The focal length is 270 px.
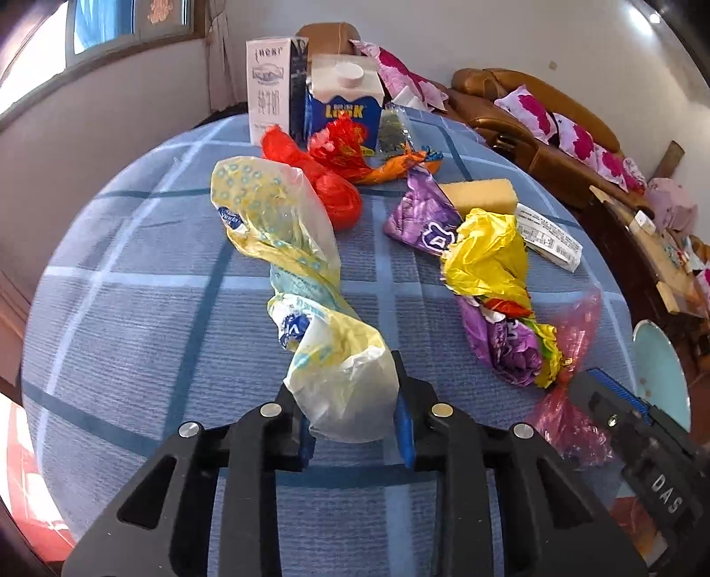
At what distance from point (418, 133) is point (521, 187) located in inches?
6.06

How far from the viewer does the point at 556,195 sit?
60.26 inches

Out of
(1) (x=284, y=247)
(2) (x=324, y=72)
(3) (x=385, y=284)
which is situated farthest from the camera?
(2) (x=324, y=72)

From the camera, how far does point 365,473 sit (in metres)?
0.10

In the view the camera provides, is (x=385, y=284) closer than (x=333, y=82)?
Yes

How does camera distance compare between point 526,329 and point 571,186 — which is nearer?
point 526,329

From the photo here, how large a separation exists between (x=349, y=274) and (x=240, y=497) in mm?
139

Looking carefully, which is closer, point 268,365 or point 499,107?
point 268,365

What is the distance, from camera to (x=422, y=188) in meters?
0.17

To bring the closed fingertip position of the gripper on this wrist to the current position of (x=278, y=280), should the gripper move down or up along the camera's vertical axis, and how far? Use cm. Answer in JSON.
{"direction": "up", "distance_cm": 4.0}

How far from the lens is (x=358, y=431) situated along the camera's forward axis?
9.0cm

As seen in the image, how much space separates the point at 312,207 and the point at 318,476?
12.4 cm

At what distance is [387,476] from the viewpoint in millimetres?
101

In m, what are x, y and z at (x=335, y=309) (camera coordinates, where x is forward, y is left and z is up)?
(0.115, 0.008, -0.007)

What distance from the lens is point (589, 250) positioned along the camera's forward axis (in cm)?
21.4

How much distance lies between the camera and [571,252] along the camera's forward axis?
0.608 feet

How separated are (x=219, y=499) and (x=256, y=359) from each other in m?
0.07

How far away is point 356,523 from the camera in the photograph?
0.09 m

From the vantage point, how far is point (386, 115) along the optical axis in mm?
313

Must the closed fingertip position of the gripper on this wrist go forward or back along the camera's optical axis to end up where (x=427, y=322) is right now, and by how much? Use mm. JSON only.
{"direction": "forward", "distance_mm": 23}

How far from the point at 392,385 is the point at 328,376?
0.077ft

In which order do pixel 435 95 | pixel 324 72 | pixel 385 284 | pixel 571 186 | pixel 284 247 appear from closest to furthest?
pixel 284 247 → pixel 385 284 → pixel 324 72 → pixel 435 95 → pixel 571 186

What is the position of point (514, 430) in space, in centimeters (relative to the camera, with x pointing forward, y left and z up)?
(6.4, -4.7, -4.1)

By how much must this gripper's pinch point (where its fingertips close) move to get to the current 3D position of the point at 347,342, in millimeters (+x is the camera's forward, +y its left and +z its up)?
(-39, 2, 18)

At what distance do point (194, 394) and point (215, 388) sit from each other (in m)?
0.01

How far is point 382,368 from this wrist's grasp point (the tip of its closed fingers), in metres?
0.04

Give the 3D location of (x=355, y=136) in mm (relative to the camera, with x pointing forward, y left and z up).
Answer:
(204, 0, 131)
